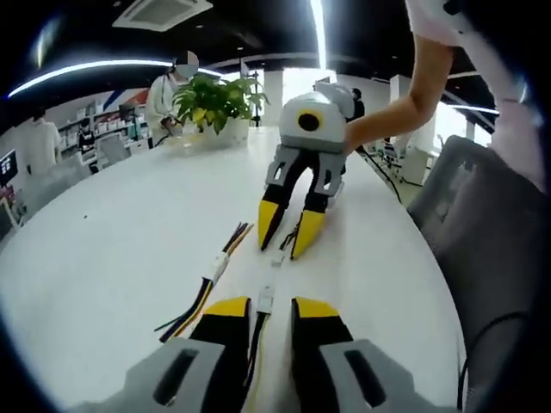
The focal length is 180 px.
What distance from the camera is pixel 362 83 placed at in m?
3.797

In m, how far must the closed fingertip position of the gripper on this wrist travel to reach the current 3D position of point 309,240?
0.063

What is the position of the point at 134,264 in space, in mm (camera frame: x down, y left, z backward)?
(56, 151, -149)

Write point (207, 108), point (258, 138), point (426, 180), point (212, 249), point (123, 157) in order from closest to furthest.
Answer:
point (212, 249) < point (426, 180) < point (207, 108) < point (258, 138) < point (123, 157)

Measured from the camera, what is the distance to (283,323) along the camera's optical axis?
0.114 m

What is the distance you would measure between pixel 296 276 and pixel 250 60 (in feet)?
19.616

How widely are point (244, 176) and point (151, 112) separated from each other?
1334 millimetres

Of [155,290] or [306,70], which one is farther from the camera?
[306,70]

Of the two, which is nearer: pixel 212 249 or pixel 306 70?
pixel 212 249

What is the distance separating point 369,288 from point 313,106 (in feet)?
0.612

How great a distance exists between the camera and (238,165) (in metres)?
0.446

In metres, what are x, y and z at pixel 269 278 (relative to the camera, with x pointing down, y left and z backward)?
(0.057, 0.004, -0.152)

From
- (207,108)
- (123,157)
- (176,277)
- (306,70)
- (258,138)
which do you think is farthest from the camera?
(306,70)

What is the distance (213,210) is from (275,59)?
5.800m

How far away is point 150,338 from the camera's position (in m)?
0.087

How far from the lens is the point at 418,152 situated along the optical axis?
2626 mm

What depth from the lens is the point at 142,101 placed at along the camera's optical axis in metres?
3.742

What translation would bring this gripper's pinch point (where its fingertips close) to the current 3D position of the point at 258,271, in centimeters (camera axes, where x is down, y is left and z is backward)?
(0.2, 1.1, -3.4)

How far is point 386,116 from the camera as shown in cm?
24.8

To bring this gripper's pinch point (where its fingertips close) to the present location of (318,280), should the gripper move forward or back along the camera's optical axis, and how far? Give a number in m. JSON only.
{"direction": "forward", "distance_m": 0.025}

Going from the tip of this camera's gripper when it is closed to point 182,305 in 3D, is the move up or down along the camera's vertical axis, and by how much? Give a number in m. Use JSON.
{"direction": "down", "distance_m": 0.024}

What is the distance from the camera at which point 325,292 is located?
137 mm

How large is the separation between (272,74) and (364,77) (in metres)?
2.775

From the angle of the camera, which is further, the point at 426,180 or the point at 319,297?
the point at 426,180

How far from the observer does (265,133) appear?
3.590 feet

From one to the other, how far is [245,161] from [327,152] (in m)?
0.320

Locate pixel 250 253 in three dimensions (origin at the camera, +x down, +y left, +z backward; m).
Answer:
(0.040, 0.023, -0.179)
